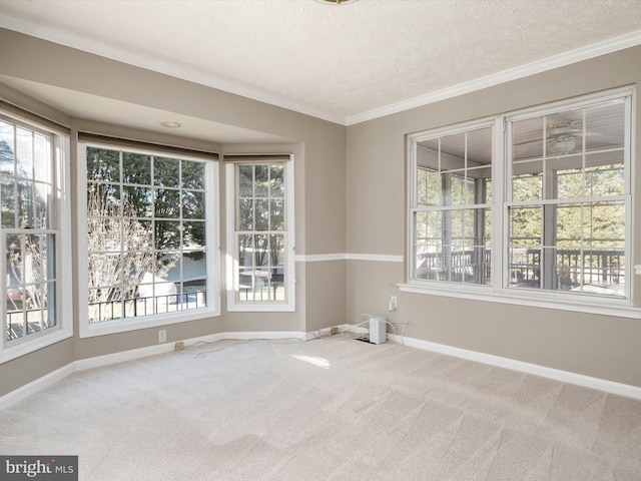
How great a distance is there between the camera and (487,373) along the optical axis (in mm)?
3549

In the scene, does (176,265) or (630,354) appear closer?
(630,354)

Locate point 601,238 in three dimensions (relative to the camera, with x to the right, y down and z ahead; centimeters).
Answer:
(229, -1, 325)

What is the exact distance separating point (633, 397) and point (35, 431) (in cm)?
418

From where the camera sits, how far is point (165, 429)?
2539 mm

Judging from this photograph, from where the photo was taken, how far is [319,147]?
477 cm

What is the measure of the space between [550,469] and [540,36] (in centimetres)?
290

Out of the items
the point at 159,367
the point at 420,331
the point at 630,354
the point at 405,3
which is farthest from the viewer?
the point at 420,331

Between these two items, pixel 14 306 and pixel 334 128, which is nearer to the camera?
pixel 14 306

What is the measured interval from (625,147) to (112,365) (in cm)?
478

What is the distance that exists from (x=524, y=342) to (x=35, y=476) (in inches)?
144

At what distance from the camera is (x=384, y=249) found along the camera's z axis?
4699mm

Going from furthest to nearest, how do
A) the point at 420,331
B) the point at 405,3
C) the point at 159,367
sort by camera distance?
the point at 420,331 > the point at 159,367 > the point at 405,3

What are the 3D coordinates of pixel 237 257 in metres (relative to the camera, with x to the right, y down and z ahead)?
(-0.97, 0.19, 4.69)

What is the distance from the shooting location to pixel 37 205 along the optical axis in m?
3.30

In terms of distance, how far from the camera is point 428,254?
14.5 ft

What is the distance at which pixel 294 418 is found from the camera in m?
2.68

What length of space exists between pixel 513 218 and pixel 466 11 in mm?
1919

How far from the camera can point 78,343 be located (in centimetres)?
362

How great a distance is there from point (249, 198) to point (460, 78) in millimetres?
2578

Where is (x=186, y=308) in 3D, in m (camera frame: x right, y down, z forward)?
(-1.50, 0.76, 4.47)

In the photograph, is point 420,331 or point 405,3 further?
point 420,331

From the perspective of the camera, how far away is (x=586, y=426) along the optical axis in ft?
8.45
